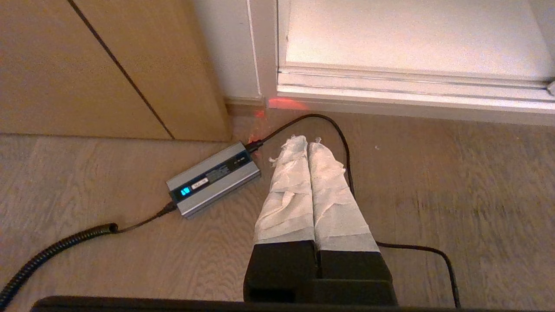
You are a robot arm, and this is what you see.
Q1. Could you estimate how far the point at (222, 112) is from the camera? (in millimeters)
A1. about 667 millimeters

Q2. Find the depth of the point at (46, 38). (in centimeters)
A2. about 46.3 centimeters

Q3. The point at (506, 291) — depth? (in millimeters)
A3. about 645 millimeters

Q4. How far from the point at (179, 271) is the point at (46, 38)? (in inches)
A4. about 20.7 inches

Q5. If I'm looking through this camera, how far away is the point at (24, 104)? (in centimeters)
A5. about 65.1 centimeters

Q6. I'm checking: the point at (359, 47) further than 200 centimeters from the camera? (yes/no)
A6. no

